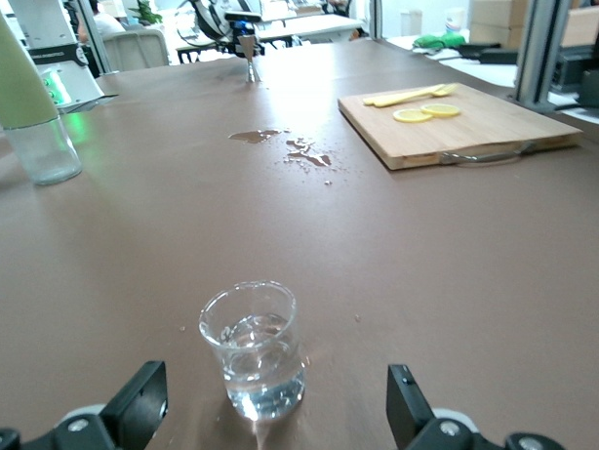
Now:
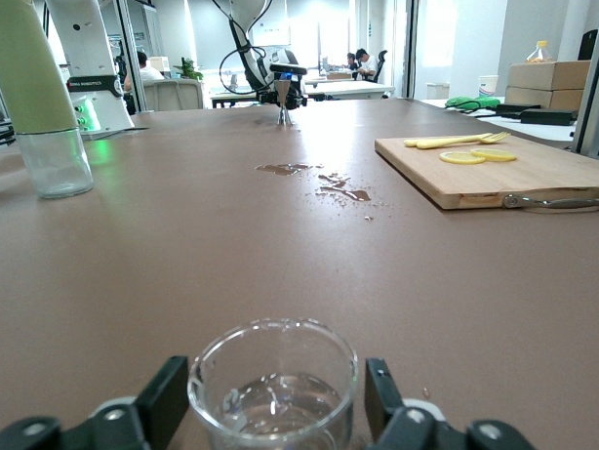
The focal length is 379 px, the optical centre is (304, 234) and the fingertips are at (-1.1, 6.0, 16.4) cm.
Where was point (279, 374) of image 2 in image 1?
[252, 316]
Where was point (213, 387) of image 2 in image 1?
[213, 326]
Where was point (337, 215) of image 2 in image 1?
[301, 182]
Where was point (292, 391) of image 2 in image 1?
[261, 326]
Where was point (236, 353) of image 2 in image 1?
[225, 306]
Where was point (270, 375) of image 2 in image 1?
[247, 317]
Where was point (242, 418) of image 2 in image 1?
[234, 343]
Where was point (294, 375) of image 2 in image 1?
[261, 315]
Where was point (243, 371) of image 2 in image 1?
[231, 316]
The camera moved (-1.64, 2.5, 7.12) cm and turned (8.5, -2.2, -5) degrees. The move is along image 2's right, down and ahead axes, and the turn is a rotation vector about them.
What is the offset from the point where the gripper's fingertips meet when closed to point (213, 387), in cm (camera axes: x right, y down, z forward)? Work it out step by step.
Match in image 1: (213, 326)
Lens distortion: small
Corrected for the turn = (213, 326) rotated by (-8.5, 2.2, 5) degrees = (214, 379)
Shift in y = 379 − 387 = -8 px, too small to triangulate
Depth ≈ 15.6 cm
Right of the camera = (x − centre x) × depth ÷ focal length = (213 − 304) × 15.6 ÷ 379 = -3.7 cm
Down from the camera = (y − centre y) × depth ÷ focal length = (387 − 234) × 15.6 ÷ 379 = 6.3 cm
From the fingertips = (right, down, depth) − fingertips = (-3.7, 6.3, 15.6) − (-1.1, 6.0, 16.4) = (-2.6, 0.3, -0.8) cm
Between the fingers? maybe
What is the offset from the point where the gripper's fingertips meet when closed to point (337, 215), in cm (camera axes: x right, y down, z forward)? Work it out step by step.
Match in image 1: (301, 182)
Lens distortion: small
Corrected for the turn = (301, 182) rotated by (-8.5, 2.2, 5) degrees = (318, 239)
Shift in y = 239 − 215 = 24 px
Pixels from centre = 239 − 234 = 5 px
Depth = (focal length × move down − pixels from centre × move ahead) ÷ shift = (379 × 2.5 − 5 × 7.12) ÷ 24 = (947.5 − 35.6) ÷ 24 = 911.9 ÷ 24 = 38.0 cm
Right of the camera = (x − centre x) × depth ÷ focal length = (337 − 304) × 38.0 ÷ 379 = 3.3 cm
Down from the camera = (y − centre y) × depth ÷ focal length = (215 − 234) × 38.0 ÷ 379 = -1.9 cm
From the fingertips = (right, down, depth) − fingertips = (3.3, -1.9, 38.0) − (-1.1, 6.0, 16.4) = (4.4, -7.9, 21.6) cm
Between the fingers? no
